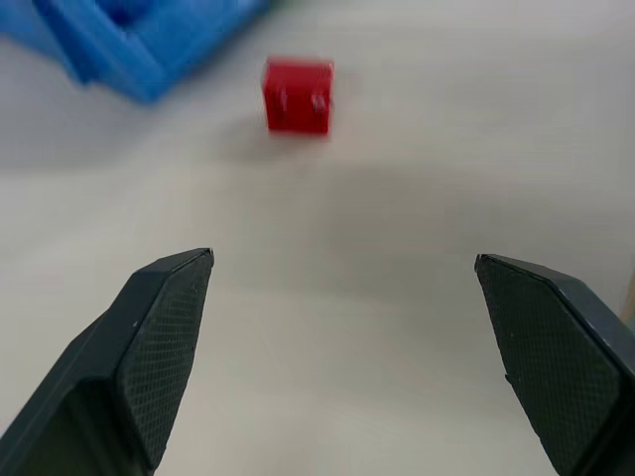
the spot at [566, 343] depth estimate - 67 millimeters
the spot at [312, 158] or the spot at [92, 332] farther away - the spot at [312, 158]
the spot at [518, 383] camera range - 81 millimeters
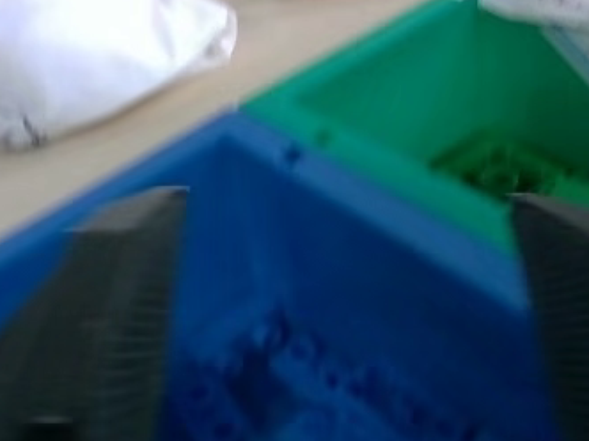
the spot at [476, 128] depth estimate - 283 millimeters
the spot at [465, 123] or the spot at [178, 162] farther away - the spot at [465, 123]
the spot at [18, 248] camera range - 163 millimeters
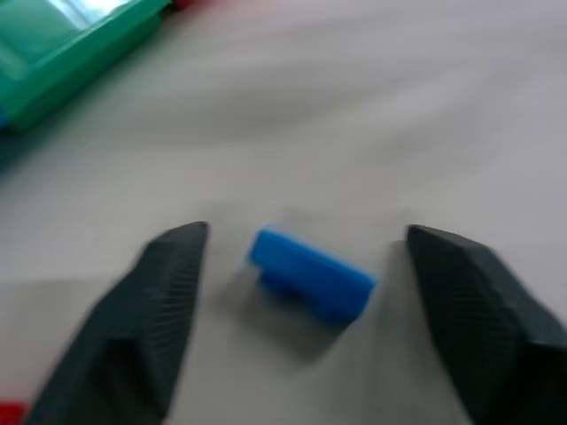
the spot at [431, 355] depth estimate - 82 millimeters
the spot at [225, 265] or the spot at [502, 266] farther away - the spot at [225, 265]
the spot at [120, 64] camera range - 191 millimeters
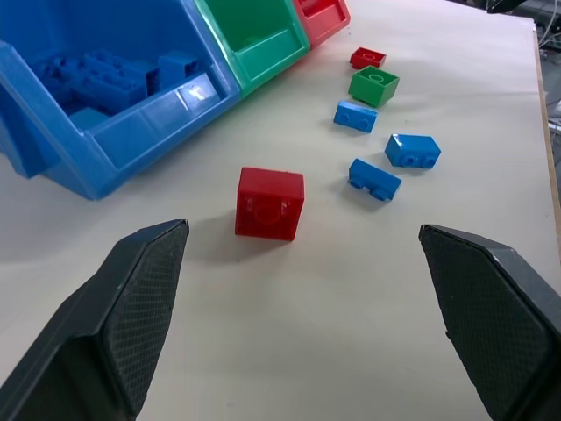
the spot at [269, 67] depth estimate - 268 millimeters
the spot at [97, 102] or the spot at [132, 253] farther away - the spot at [97, 102]
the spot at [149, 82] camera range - 227 millimeters
